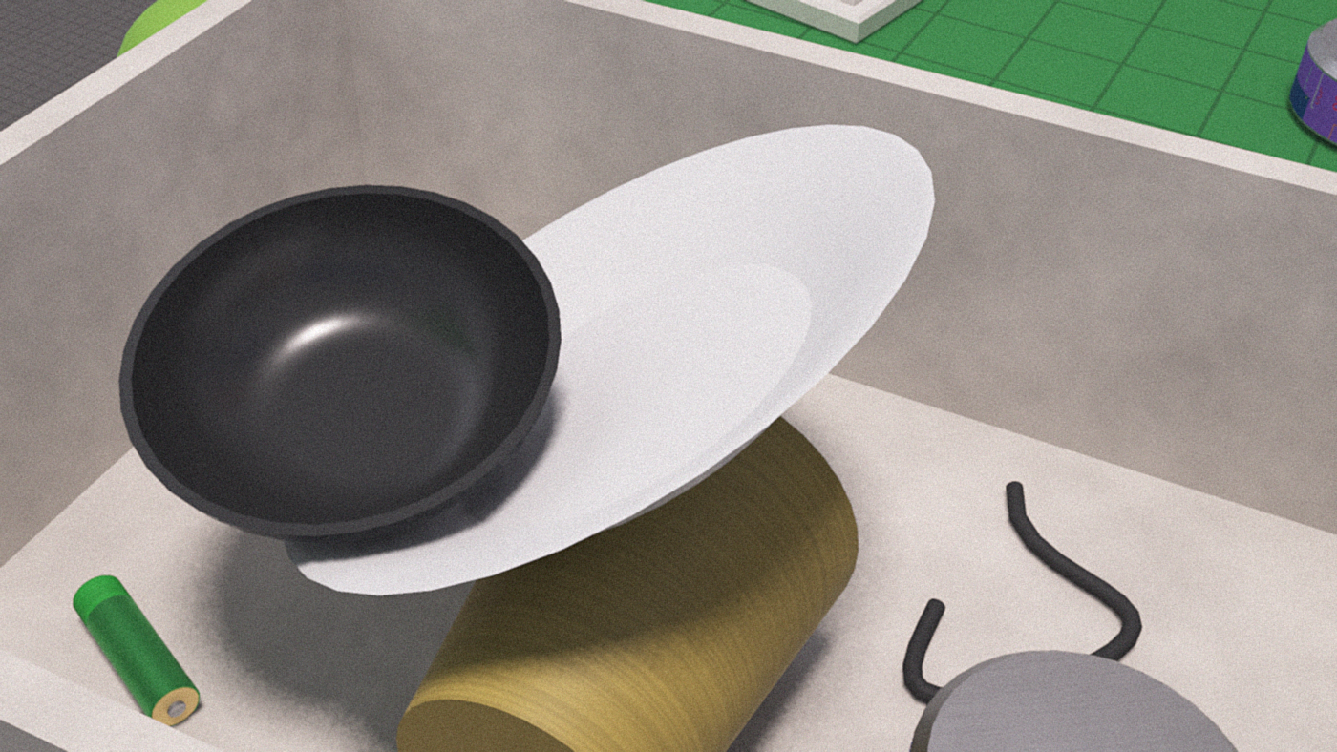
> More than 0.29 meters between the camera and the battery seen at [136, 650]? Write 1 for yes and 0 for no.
1
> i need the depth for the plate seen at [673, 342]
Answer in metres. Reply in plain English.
The plate seen at [673, 342] sits about 0.377 meters away.
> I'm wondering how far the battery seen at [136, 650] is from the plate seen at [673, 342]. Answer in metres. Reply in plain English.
Somewhere around 0.168 meters.
